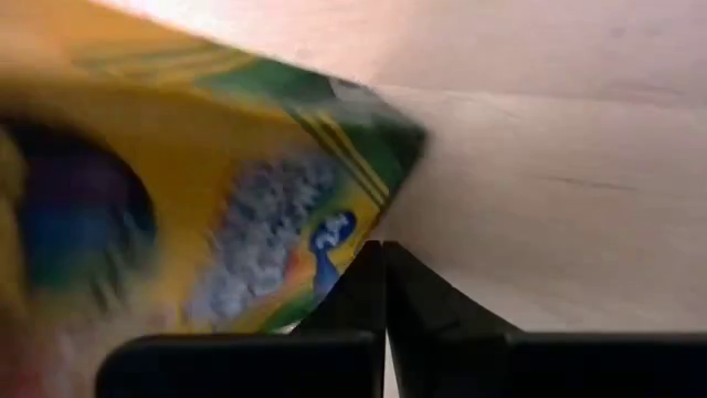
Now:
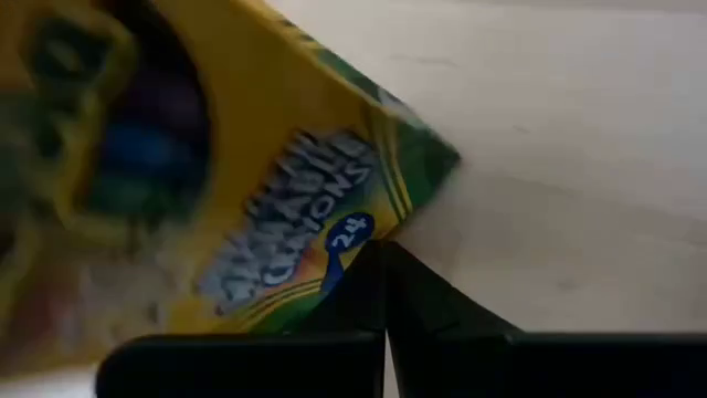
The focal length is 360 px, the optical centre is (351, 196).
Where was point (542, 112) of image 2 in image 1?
out of view
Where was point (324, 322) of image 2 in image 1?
on the gripper
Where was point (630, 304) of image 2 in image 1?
out of view
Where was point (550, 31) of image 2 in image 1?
out of view
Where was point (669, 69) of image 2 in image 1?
out of view
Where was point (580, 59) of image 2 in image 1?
out of view
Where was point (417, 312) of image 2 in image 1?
on the gripper
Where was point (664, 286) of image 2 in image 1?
out of view
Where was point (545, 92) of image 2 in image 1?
out of view
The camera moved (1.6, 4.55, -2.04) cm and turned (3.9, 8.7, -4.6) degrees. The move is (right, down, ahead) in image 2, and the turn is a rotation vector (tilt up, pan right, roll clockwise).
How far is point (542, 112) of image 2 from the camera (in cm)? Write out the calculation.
Same point in image 1: out of view, so can't triangulate
Depth by eye ≈ 9.8 cm
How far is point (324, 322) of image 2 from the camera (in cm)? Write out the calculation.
Same point in image 1: it moves with the camera, so can't triangulate
Depth by eye ≈ 6.0 cm
